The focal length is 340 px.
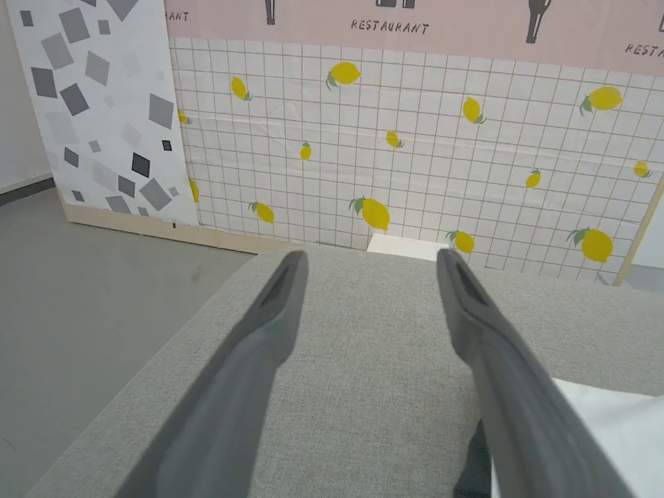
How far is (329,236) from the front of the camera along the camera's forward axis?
3.434 ft

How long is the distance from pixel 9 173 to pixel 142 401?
5.841 feet

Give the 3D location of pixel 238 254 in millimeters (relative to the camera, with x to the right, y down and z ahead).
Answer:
(-313, 17, 1173)

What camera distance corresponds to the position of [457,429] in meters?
0.235

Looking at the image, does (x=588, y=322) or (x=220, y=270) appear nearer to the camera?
(x=588, y=322)

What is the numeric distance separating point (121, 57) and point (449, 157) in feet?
3.102

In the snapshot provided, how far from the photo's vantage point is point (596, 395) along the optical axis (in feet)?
0.820

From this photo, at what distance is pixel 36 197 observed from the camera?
5.177 ft

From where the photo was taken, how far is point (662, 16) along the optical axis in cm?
59.6

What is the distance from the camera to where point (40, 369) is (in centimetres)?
77.8

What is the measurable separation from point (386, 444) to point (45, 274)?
123.8 cm

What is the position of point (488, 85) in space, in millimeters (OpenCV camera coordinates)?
(363, -381, 745)

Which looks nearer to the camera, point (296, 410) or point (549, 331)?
point (296, 410)

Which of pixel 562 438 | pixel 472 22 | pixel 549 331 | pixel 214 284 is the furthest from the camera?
pixel 214 284

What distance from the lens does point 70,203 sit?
50.63 inches

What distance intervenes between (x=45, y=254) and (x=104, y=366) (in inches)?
25.10

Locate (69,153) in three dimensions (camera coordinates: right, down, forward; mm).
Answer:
(-883, -324, 1170)

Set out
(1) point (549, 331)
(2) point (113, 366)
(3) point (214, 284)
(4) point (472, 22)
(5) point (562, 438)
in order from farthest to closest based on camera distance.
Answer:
1. (3) point (214, 284)
2. (2) point (113, 366)
3. (4) point (472, 22)
4. (1) point (549, 331)
5. (5) point (562, 438)

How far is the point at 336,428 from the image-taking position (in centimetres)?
24.4

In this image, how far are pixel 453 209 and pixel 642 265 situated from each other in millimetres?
684

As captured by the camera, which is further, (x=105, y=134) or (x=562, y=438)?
(x=105, y=134)

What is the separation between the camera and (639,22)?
0.612m

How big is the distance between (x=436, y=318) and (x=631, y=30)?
0.794 meters
